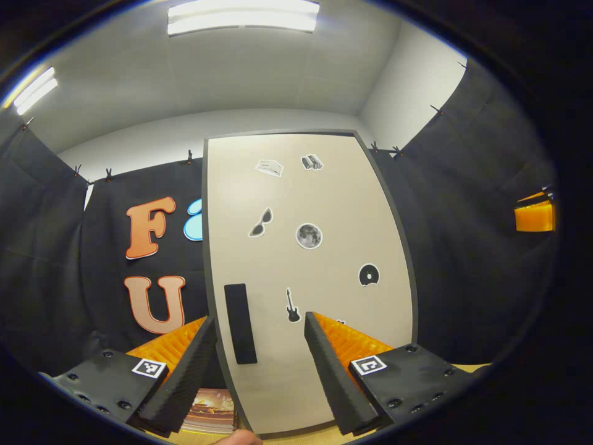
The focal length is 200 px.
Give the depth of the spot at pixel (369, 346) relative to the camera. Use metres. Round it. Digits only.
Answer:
0.09
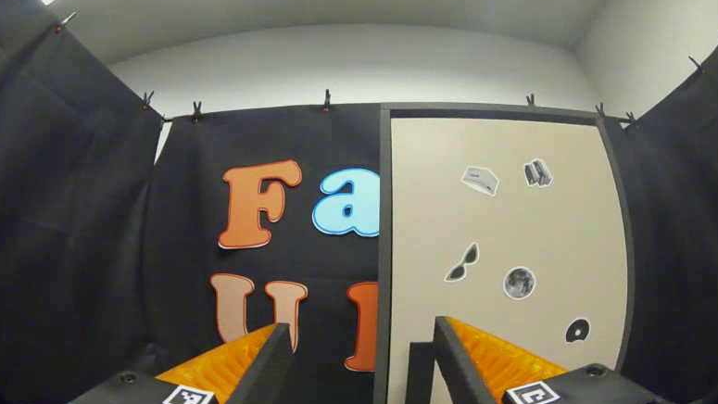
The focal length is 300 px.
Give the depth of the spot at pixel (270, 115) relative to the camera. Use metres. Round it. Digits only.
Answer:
0.93
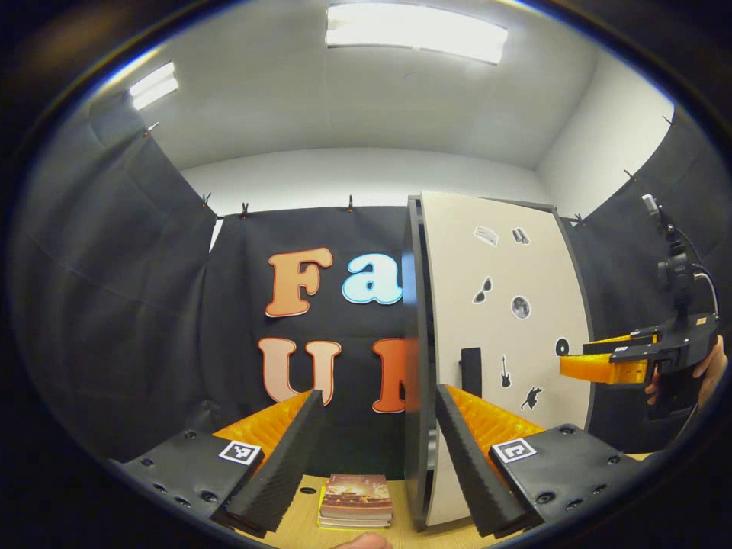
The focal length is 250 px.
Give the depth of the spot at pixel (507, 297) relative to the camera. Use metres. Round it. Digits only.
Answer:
0.40
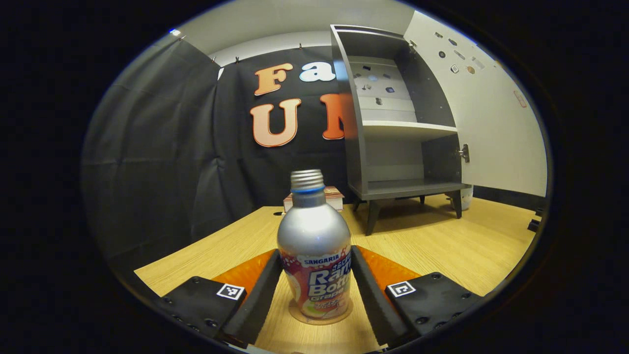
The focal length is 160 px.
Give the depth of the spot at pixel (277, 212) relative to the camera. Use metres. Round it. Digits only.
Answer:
0.68
